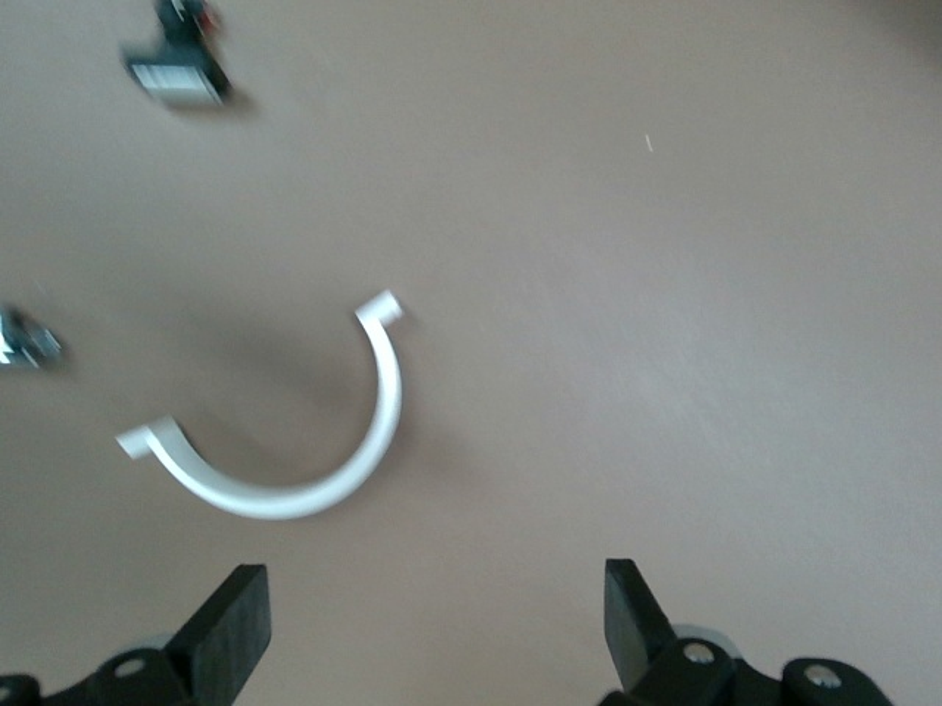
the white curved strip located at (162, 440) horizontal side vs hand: left
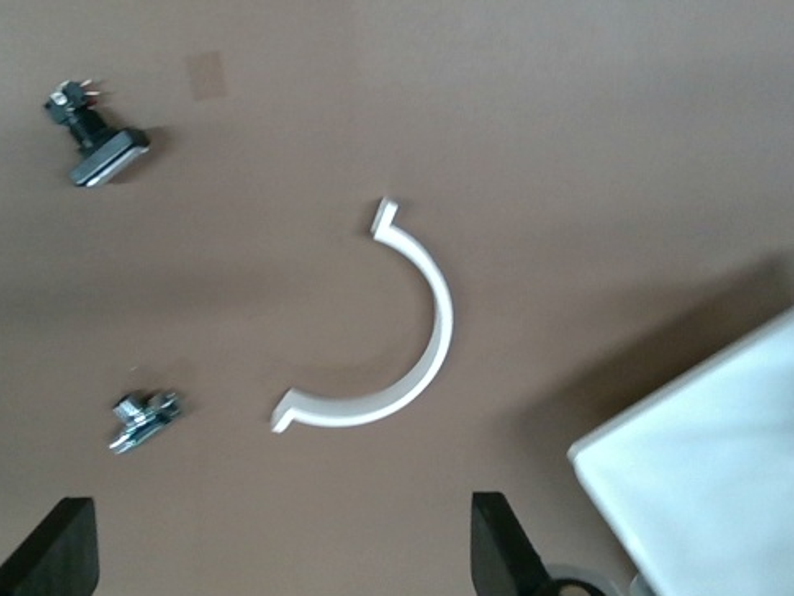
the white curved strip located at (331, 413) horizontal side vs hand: right
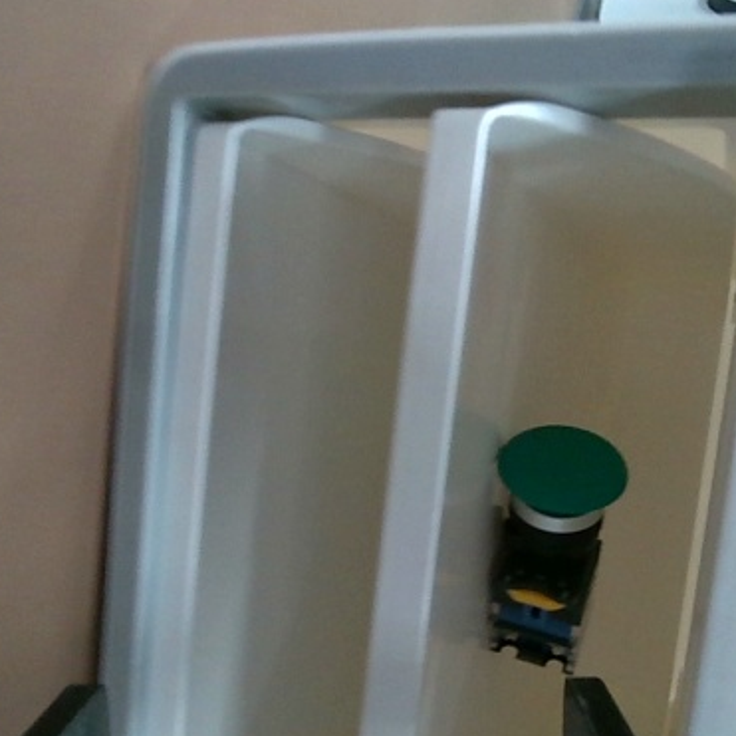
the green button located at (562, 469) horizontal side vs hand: right
